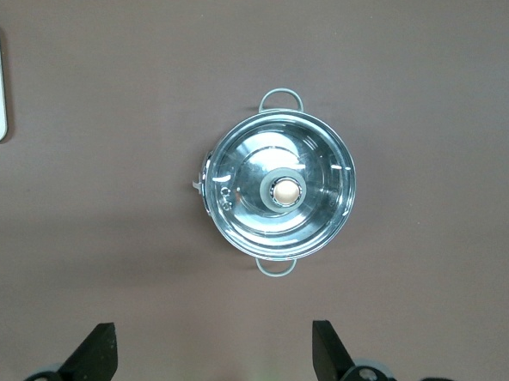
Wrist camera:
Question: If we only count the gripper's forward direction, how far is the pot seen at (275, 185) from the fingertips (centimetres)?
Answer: 32.4 centimetres from the fingertips.

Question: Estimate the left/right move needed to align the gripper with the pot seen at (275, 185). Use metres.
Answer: About 0.070 metres to the right, I think.

